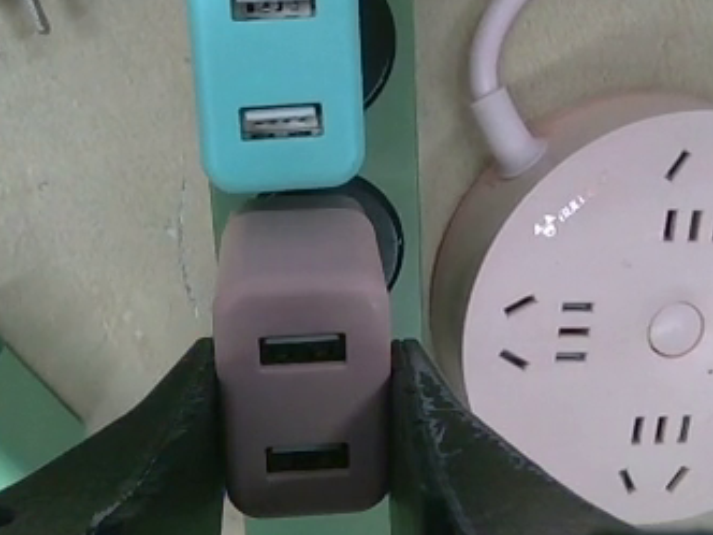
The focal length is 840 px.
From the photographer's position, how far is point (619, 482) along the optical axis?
0.703ft

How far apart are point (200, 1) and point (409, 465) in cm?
7.2

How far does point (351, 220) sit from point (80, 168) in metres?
0.09

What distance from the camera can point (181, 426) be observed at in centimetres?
10.0

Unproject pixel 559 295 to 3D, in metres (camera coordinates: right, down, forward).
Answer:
(0.047, 0.006, 0.195)

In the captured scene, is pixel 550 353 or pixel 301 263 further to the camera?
pixel 550 353

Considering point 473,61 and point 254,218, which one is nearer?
point 254,218

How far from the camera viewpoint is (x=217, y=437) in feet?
0.32

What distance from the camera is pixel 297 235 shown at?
5.23 inches

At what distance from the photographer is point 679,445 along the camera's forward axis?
214 millimetres

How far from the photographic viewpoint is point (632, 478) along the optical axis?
0.21 m

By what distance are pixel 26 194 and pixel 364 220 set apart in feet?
0.33

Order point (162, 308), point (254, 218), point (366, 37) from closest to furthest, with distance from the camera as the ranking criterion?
point (254, 218) → point (366, 37) → point (162, 308)

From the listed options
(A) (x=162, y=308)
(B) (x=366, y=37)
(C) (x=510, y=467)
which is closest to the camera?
(C) (x=510, y=467)

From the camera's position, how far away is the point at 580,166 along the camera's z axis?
186 millimetres

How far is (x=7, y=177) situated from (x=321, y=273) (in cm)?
11.2

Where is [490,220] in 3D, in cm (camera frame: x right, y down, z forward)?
(3.1, -1.1, 19.4)

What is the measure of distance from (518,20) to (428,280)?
69 mm

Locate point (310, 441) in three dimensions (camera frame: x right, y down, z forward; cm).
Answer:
(-0.7, 2.5, 12.1)

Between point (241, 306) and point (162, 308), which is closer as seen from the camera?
point (241, 306)

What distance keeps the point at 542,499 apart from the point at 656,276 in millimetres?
136

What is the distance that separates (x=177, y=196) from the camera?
205mm

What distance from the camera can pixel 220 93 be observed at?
0.12m
